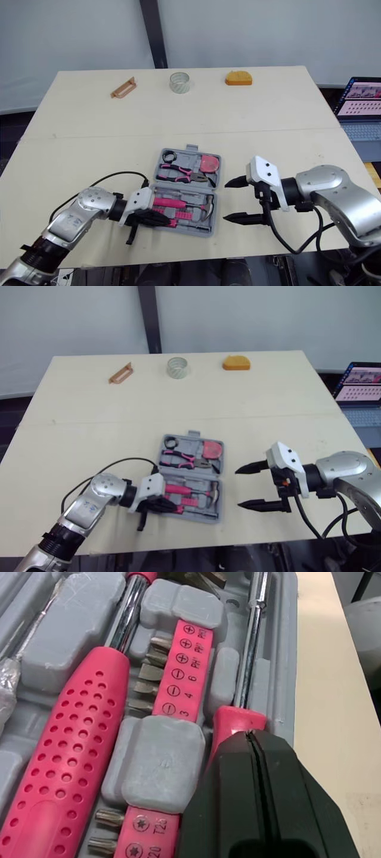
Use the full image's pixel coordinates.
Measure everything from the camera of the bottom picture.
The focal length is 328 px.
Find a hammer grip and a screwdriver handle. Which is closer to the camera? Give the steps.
Hammer grip: pixel (52, 795), depth ≈ 8.8 cm
Screwdriver handle: pixel (228, 721), depth ≈ 11.0 cm
Comparison: 8.8 < 11.0
Answer: hammer grip
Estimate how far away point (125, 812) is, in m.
0.097
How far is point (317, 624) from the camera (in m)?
0.175
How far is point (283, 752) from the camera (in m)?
0.077
